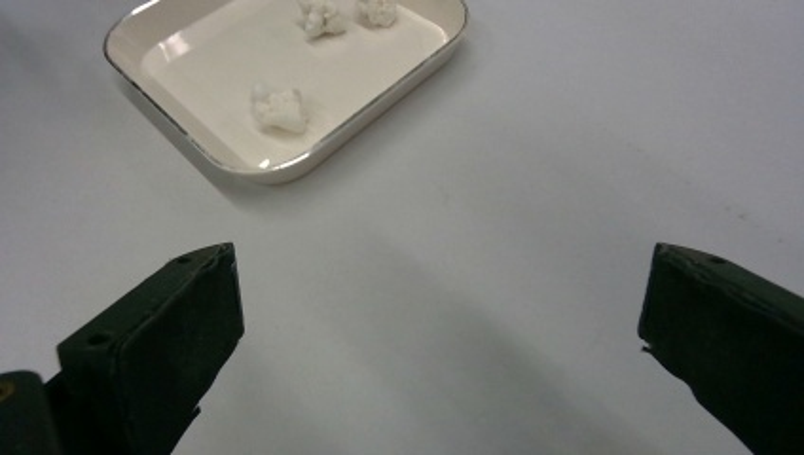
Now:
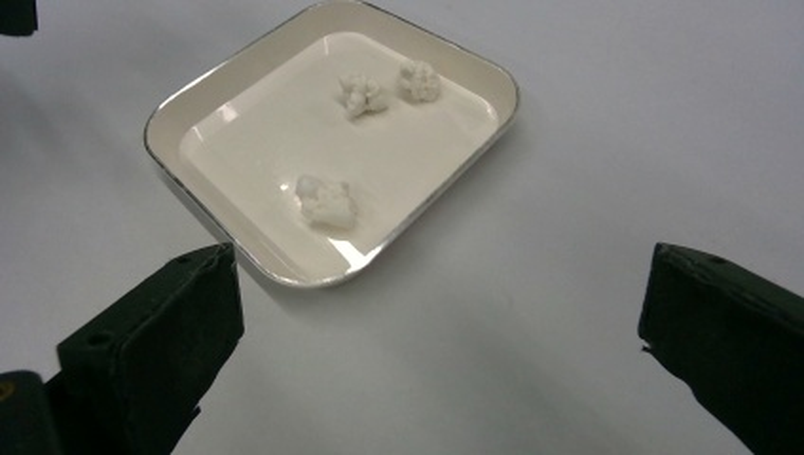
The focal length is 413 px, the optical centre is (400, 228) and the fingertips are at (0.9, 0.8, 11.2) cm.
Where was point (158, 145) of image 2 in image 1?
[118, 53]
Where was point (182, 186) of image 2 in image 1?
[139, 89]
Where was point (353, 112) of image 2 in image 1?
[311, 33]
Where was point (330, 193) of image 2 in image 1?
[281, 98]
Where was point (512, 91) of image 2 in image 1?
[461, 11]
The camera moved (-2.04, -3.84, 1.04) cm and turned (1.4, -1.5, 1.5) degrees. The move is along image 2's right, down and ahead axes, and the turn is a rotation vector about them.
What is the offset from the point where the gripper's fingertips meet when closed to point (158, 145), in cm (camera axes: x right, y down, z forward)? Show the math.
Match in image 1: (118, 53)
Lens distortion: small
Corrected for the turn = (118, 53) rotated by (-1.4, 1.5, -1.5) degrees = (132, 75)
Disparity in y = 75 - 145 = -70 px
Pixels from centre = 75 - 228 = -153 px
Depth = (focal length * move down - pixels from centre * move ahead) / disparity = (413 * (-3.84) - (-153) * 1.04) / (-70) = (-1585.92 - (-159.12)) / (-70) = -1426.8 / (-70) = 20.4 cm
Right of the camera ≈ -12.1 cm
Down from the camera ≈ -4.2 cm
From the fingertips = (right, down, depth) - fingertips = (-12.1, -4.2, 20.4) - (0.9, 0.8, 11.2) = (-13.0, -5.0, 9.2) cm
Between the fingers? no
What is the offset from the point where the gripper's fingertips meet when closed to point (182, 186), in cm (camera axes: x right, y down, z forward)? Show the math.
Match in image 1: (139, 89)
Lens distortion: small
Corrected for the turn = (139, 89) rotated by (-1.4, 1.5, -1.5) degrees = (152, 109)
Disparity in y = 109 - 186 = -77 px
Pixels from centre = 109 - 228 = -119 px
Depth = (focal length * move down - pixels from centre * move ahead) / disparity = (413 * (-3.84) - (-119) * 1.04) / (-77) = (-1585.92 - (-123.76)) / (-77) = -1462.16 / (-77) = 19.0 cm
Right of the camera = (x - centre x) * depth / focal length = (182 - 400) * 19.0 / 413 = -10.0 cm
Down from the camera = (y - centre y) * depth / focal length = (186 - 228) * 19.0 / 413 = -1.9 cm
From the fingertips = (right, down, depth) - fingertips = (-10.0, -1.9, 19.0) - (0.9, 0.8, 11.2) = (-10.9, -2.7, 7.8) cm
Between the fingers? no
